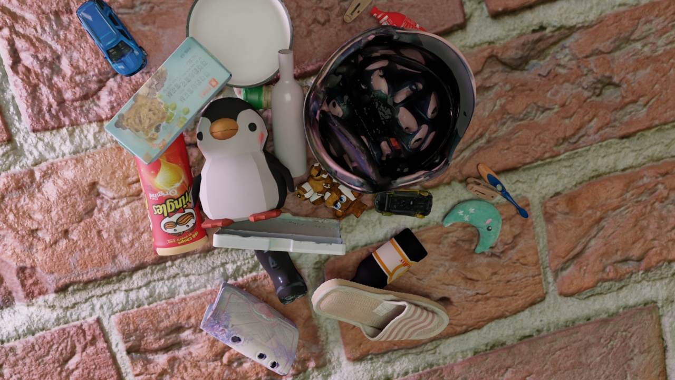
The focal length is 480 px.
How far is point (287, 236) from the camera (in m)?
0.75
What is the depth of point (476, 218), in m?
0.84
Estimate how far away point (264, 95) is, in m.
0.75
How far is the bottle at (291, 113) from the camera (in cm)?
73.5
